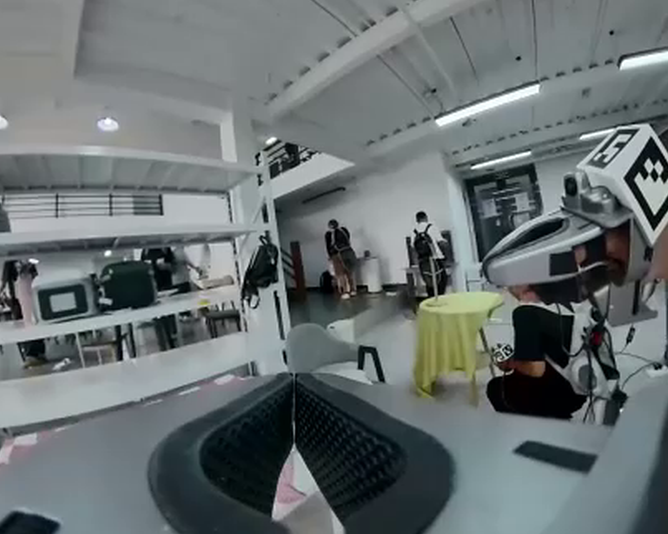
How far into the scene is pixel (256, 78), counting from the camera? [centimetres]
It's about 191.5cm away.
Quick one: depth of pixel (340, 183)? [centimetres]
That's 543.9cm.
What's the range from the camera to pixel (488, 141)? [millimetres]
It's about 4391mm away.
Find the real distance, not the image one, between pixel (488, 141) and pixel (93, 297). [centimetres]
Looks like 613.9cm.
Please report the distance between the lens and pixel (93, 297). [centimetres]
About 88.4cm from the camera.
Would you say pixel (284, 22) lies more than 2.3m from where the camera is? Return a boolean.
False
